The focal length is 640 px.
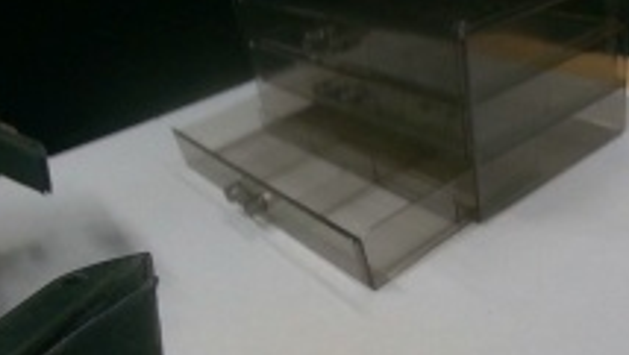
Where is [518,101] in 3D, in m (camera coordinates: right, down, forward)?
(0.106, -0.040, 0.324)

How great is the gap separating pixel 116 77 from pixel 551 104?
40.1 cm

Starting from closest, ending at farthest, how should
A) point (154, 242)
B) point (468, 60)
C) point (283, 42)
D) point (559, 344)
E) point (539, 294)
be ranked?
point (559, 344) < point (539, 294) < point (468, 60) < point (154, 242) < point (283, 42)

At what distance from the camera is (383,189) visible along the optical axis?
39.0 centimetres

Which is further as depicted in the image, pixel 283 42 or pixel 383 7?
pixel 283 42

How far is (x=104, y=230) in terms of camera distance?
428 millimetres

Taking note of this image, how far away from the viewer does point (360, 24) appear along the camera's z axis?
36.0cm

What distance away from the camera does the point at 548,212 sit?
33.2cm

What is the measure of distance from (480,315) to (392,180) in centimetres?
13.5

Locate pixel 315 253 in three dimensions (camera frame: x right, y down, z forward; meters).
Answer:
(0.002, 0.042, 0.348)

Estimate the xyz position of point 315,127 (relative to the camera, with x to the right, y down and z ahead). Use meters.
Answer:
(0.003, -0.034, 0.450)

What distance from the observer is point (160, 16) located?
615 mm

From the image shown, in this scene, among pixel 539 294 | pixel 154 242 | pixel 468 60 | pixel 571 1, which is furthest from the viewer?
pixel 154 242

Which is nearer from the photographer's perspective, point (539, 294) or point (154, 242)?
point (539, 294)

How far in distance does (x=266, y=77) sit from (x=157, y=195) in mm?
115

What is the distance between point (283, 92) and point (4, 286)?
0.215m

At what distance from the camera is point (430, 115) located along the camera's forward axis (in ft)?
1.111

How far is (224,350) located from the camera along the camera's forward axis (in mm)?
296

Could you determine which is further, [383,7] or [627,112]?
[627,112]

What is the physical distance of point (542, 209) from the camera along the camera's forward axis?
0.335 meters

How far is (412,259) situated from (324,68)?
0.148 metres

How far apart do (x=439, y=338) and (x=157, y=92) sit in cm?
42.8

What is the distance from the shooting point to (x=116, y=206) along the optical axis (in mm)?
456
